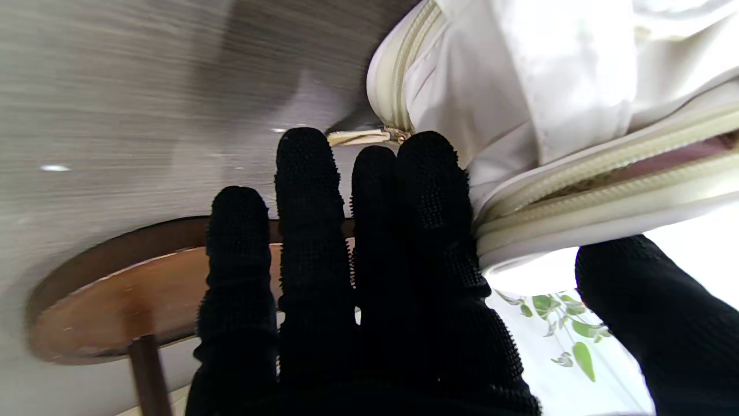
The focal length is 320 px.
How far does the camera sit from the spot at pixel <193, 125>? Roughly is fine. Reply in plain English.
The spot at pixel <193, 125> sits about 10 centimetres away.
How far does the camera sit from the spot at pixel <68, 300>? Roughly is fine. Reply in plain English.
The spot at pixel <68, 300> sits about 12 centimetres away.
How far does the camera sit from the spot at pixel <194, 58>? Roughly is fine. Reply in plain English.
The spot at pixel <194, 58> sits about 8 centimetres away.
How far does the camera sit from the spot at pixel <62, 272>? Roughly is fine. Reply in plain English.
The spot at pixel <62, 272> sits about 12 centimetres away.
